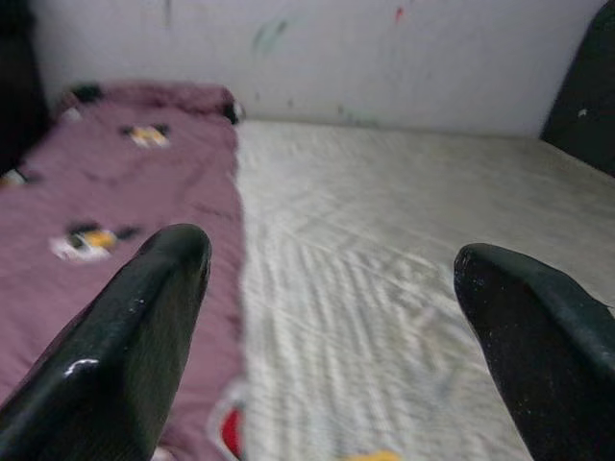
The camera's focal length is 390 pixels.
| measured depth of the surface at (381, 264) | 716 millimeters |
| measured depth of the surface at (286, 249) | 722 millimeters |
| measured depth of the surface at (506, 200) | 1020 millimeters |
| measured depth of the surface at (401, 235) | 808 millimeters |
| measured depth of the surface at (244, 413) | 431 millimeters |
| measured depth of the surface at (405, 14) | 1257 millimeters |
